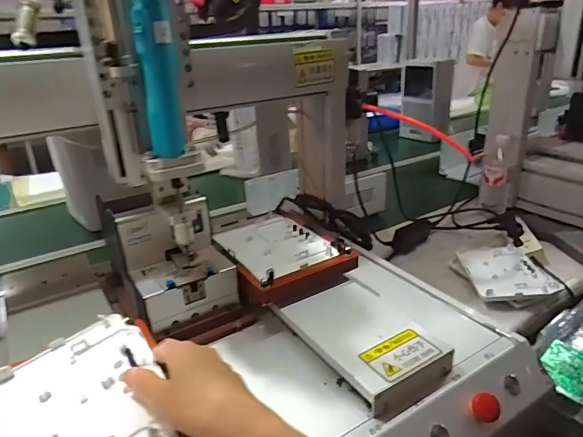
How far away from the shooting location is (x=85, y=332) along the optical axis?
0.459m

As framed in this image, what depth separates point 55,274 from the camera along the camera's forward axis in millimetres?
669

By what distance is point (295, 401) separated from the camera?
483mm

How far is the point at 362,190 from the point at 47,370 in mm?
943

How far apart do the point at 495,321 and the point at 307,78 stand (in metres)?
0.557

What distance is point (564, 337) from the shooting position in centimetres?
67.7

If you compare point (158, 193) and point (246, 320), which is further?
point (246, 320)

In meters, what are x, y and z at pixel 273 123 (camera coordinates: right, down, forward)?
(-0.060, -0.314, 1.479)

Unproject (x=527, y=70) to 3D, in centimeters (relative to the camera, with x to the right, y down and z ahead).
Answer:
(53.1, -33.4, 100.2)

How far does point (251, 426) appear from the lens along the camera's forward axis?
0.998ft

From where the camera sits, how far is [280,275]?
587 millimetres

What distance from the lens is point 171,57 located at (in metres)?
0.453

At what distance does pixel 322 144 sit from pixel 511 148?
1.771 feet

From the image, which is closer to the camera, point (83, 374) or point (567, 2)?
point (83, 374)

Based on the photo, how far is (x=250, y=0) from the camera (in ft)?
2.275

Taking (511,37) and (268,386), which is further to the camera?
(511,37)

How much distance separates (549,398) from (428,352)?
209 mm

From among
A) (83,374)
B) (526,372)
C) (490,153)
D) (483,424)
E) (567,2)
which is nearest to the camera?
(83,374)

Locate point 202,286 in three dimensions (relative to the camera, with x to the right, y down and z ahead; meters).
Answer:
(-0.114, 0.087, 0.566)

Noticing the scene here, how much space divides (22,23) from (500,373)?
2.251ft

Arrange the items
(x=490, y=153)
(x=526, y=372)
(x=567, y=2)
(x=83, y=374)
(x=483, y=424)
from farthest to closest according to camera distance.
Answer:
(x=490, y=153) → (x=567, y=2) → (x=526, y=372) → (x=483, y=424) → (x=83, y=374)

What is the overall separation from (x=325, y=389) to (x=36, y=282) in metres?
0.446

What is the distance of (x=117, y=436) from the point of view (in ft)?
1.122
